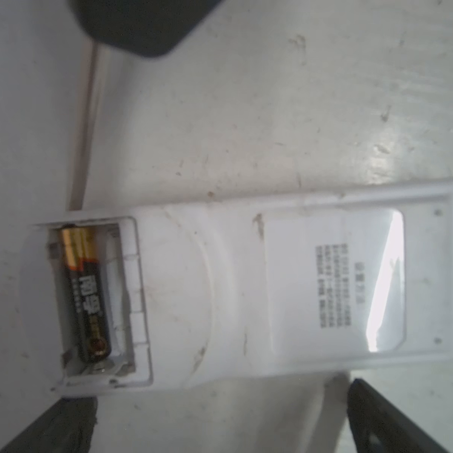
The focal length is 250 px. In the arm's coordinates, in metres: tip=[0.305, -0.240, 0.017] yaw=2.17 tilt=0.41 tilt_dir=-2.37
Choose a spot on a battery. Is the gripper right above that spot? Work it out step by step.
Battery: pixel (77, 236)
Spot straight below the gripper: (213, 383)
Gap right in the image ≈ -0.040 m
Gap up in the image ≈ 0.054 m
Image right, in the arm's axes = (cos(yaw), sin(yaw)) = (cos(2.17), sin(2.17)) = (-0.564, 0.826)
Image up, in the arm's axes = (-sin(yaw), cos(yaw)) = (-0.826, -0.564)
Move = gap right × image right + gap up × image up = -0.040 × (-0.564, 0.826) + 0.054 × (-0.826, -0.564) = (-0.022, -0.063) m
Target = tip + move = (0.305, -0.240) + (-0.022, -0.063) = (0.283, -0.303) m
Distance to move = √((-0.022)² + (-0.063)²) = 0.067 m
Lined up (within 0.02 m)? 0.067 ≥ 0.02, so no
